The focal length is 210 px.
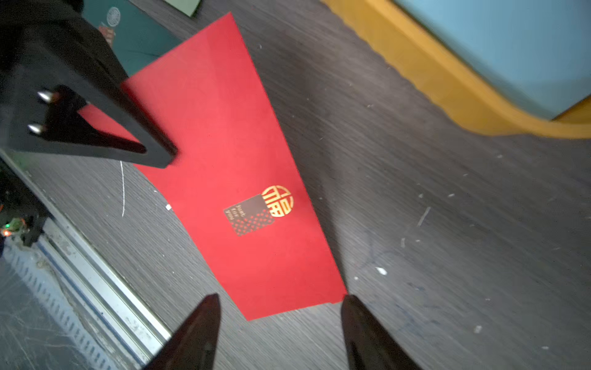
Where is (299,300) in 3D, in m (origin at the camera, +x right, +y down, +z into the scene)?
(0.012, 0.103, 0.199)

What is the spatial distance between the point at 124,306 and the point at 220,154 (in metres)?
0.27

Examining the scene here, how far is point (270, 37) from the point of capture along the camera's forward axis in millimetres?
200

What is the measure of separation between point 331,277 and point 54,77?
0.697ft

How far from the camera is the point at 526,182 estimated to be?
0.15 metres

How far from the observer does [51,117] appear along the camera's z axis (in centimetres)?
10.8

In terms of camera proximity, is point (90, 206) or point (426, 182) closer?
point (426, 182)

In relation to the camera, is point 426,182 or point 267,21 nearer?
point 426,182

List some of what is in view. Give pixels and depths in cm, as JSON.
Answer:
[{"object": "red envelope", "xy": [230, 153], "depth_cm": 14.5}]

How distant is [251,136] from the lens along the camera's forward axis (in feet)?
0.46

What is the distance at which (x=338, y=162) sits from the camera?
189mm

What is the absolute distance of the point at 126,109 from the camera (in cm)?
11.9

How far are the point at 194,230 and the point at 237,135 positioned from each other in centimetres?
8.8

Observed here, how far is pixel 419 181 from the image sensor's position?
172mm

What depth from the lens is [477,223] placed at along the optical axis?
162 millimetres

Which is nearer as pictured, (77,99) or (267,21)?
(77,99)

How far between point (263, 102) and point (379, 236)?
14.2cm

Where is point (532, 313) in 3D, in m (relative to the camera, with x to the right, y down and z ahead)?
(0.185, 0.089, 0.156)
